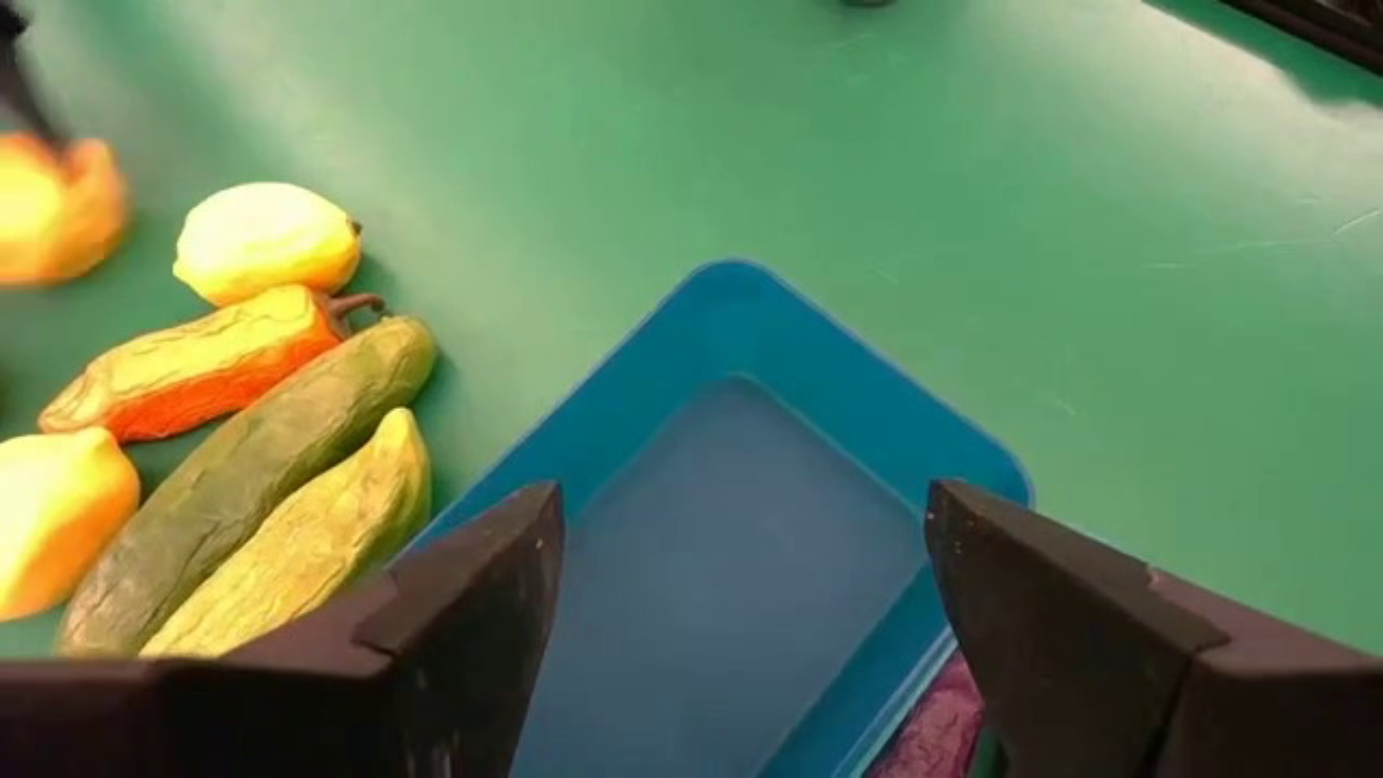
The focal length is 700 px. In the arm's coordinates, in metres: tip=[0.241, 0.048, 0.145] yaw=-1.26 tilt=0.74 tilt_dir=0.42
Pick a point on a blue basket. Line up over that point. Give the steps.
Blue basket: at (744, 539)
Going straight down, the gripper lands at: (762, 594)
Offset right in the picture ≈ -0.006 m
Offset up in the picture ≈ 0.021 m
Picture right, in the arm's axes = (cos(yaw), sin(yaw)) = (cos(-1.26), sin(-1.26)) = (0.306, -0.952)
Picture up, in the arm's axes = (-sin(yaw), cos(yaw)) = (0.952, 0.306)
Move = offset right · picture right + offset up · picture up = -0.006 · (0.306, -0.952) + 0.021 · (0.952, 0.306) = (0.018, 0.012) m
Target = tip + move = (0.241, 0.048) + (0.018, 0.012) = (0.259, 0.060) m
Length of the move = √(0.018² + 0.012²) = 0.022 m
Lined up already (within 0.02 m)? 0.022 ≥ 0.02, so no
